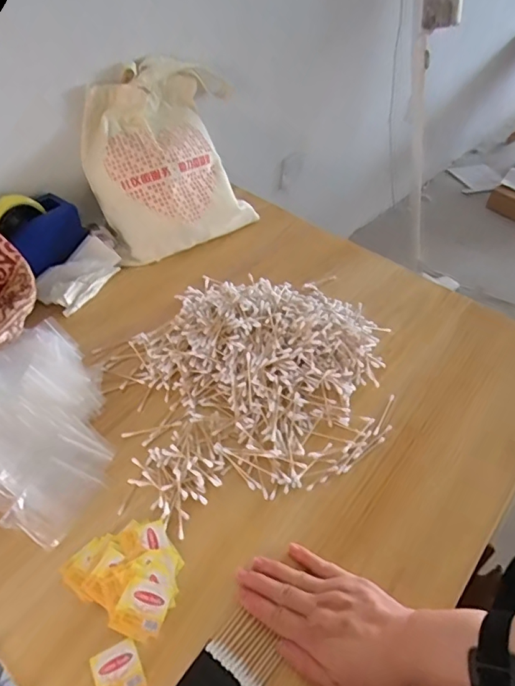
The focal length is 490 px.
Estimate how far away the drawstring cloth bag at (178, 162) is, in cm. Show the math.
Edge pixels: (129, 63), (200, 244)
Real size ≈ 33.6 cm
Apparent size = √((200 − 129)² + (244 − 63)²) = 194 px
Depth = focal length × real size / apparent size = 490 × 33.6 / 194 = 84.9 cm
